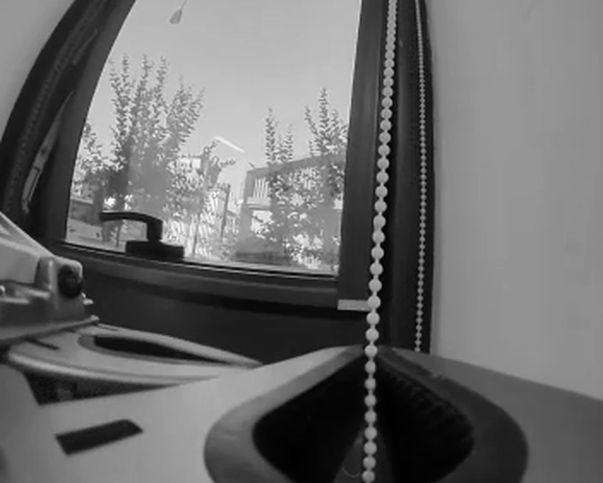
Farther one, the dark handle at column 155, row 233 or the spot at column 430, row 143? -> dark handle at column 155, row 233
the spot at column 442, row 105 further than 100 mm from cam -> yes
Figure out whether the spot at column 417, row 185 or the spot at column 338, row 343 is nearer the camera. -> spot at column 417, row 185
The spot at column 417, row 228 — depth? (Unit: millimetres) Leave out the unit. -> 197
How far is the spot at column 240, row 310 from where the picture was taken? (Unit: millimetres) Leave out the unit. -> 275
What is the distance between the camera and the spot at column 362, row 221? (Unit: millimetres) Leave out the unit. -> 242
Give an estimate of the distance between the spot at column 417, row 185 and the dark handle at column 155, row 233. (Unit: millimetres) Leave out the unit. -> 404
